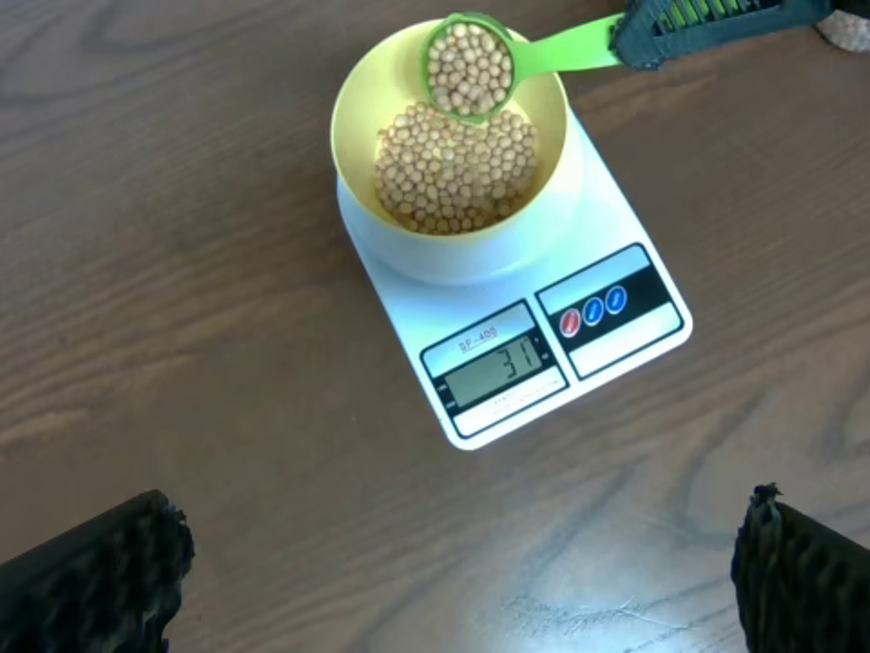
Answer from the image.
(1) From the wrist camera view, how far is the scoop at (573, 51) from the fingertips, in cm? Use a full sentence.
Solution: From the end effector fingertips to the scoop at (573, 51) it is 22.5 cm.
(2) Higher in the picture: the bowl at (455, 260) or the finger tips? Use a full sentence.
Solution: The bowl at (455, 260) is higher in the picture.
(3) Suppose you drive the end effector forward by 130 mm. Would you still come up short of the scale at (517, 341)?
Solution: Yes.
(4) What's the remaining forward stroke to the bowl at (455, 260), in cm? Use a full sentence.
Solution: Looking down the gripper's axis, the fingertips are behind the bowl at (455, 260) by 22.2 cm.
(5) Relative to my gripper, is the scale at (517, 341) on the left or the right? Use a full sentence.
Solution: Compared with the jaws, the scale at (517, 341) is off to the right.
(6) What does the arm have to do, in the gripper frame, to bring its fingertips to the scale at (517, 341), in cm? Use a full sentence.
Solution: Measured from the fingertips in gripper coordinates, the scale at (517, 341) lies 2.9 cm to the right, 8.0 cm down and 22.1 cm forward.
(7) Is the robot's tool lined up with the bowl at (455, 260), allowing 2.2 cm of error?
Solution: No.
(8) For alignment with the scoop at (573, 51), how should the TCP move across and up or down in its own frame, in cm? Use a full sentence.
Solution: The alignment correction needed for the scoop at (573, 51) in the gripper frame is 4.7 cm to the right and 6.8 cm up.
